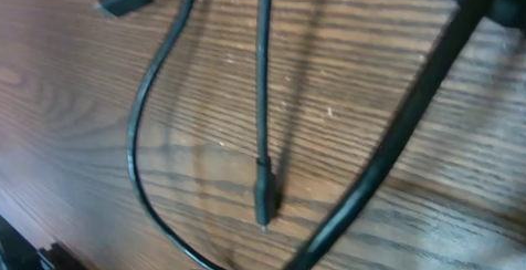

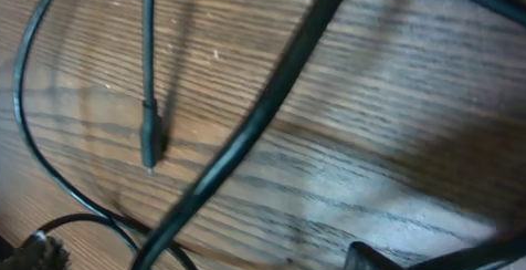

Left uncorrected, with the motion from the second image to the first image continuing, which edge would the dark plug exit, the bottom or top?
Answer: Bottom.
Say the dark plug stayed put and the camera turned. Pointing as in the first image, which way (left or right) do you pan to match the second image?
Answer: Right.
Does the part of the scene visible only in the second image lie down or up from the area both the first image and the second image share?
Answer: Down.
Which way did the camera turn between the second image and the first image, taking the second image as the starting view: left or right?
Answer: Left.
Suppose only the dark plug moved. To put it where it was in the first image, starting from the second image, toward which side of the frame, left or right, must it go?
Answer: Right.
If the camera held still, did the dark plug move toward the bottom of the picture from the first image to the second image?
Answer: No.
